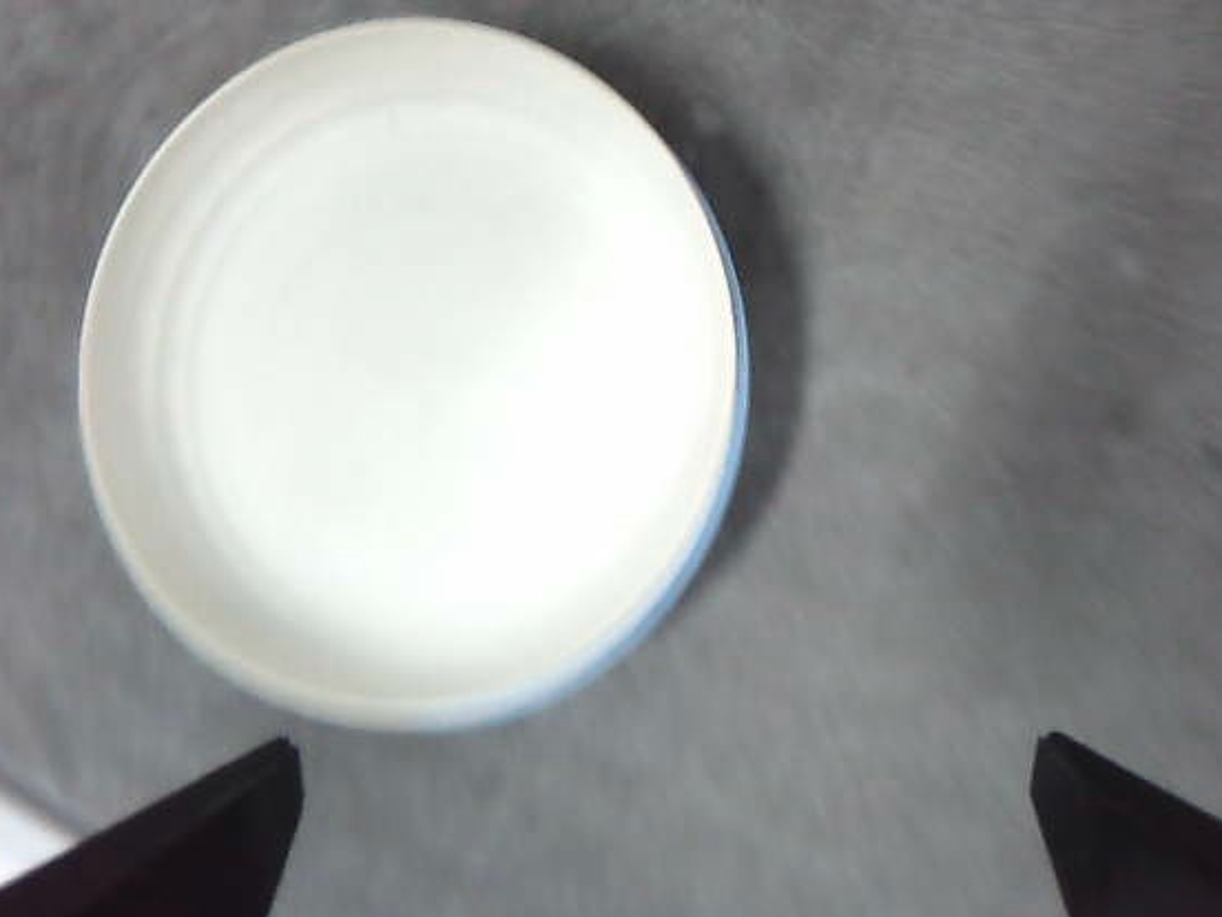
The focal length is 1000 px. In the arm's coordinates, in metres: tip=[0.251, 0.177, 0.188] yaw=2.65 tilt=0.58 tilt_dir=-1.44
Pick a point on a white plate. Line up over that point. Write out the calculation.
White plate: pixel (404, 353)
Spot straight below the gripper: (877, 689)
Offset right in the image ≈ -0.144 m
Offset up in the image ≈ 0.101 m
Image right, in the arm's axes = (cos(yaw), sin(yaw)) = (cos(2.65), sin(2.65)) = (-0.882, 0.472)
Image up, in the arm's axes = (-sin(yaw), cos(yaw)) = (-0.472, -0.882)
Move = offset right × image right + offset up × image up = -0.144 × (-0.882, 0.472) + 0.101 × (-0.472, -0.882) = (0.079, -0.157) m
Goal = tip + move = (0.251, 0.177) + (0.079, -0.157) = (0.330, 0.020) m
Distance to move = √(0.079² + (-0.157)²) = 0.176 m
Lined up already (within 0.02 m)? 0.176 ≥ 0.02, so no
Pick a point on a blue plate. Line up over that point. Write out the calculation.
Blue plate: pixel (720, 397)
Spot straight below the gripper: (877, 689)
Offset right in the image ≈ -0.037 m
Offset up in the image ≈ 0.079 m
Image right, in the arm's axes = (cos(yaw), sin(yaw)) = (cos(2.65), sin(2.65)) = (-0.882, 0.472)
Image up, in the arm's axes = (-sin(yaw), cos(yaw)) = (-0.472, -0.882)
Move = offset right × image right + offset up × image up = -0.037 × (-0.882, 0.472) + 0.079 × (-0.472, -0.882) = (-0.005, -0.087) m
Goal = tip + move = (0.251, 0.177) + (-0.005, -0.087) = (0.246, 0.090) m
Distance to move = √((-0.005)² + (-0.087)²) = 0.087 m
Lined up already (within 0.02 m)? 0.087 ≥ 0.02, so no
